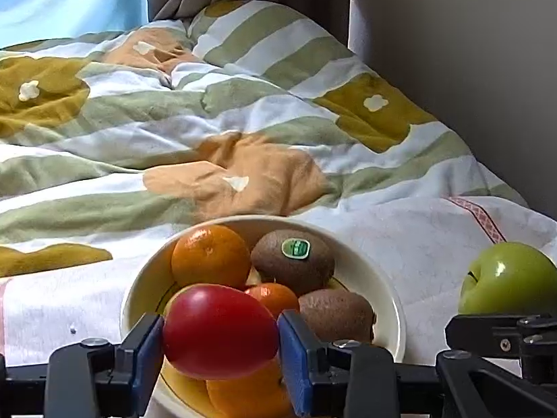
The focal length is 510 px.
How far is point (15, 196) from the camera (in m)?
0.770
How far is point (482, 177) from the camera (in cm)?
75.9
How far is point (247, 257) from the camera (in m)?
0.374
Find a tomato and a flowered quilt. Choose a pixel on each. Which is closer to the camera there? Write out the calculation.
Tomato: at (216, 331), depth: about 13.7 cm
Flowered quilt: at (67, 152), depth: about 84.3 cm
Depths: 13.7 < 84.3
Answer: tomato
